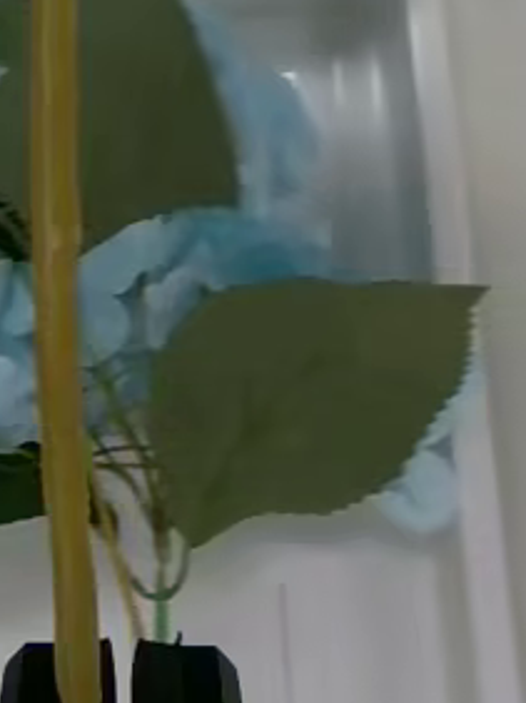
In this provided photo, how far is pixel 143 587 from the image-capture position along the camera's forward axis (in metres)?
0.348

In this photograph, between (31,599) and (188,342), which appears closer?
(188,342)

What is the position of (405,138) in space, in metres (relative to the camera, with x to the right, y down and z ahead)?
(0.050, -0.075, 0.347)

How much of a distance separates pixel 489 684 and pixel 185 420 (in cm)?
12.6

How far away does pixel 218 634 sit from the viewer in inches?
13.93

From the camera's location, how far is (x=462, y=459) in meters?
0.328

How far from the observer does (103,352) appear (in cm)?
30.2

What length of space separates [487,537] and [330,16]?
0.192 metres

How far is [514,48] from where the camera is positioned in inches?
14.93

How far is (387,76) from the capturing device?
1.166 feet

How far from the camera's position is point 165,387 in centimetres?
28.5

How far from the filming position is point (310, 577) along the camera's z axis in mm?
356

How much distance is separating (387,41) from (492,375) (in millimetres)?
126

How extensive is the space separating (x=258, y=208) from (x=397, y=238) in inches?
3.26

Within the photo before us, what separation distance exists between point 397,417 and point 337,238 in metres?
0.086

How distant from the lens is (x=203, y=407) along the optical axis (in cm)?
29.0

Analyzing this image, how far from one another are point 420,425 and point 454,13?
17.1 centimetres

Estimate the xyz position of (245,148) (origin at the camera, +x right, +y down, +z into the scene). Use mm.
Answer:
(-5, -60, 286)

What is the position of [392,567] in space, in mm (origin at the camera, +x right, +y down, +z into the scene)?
(43, 72, 358)
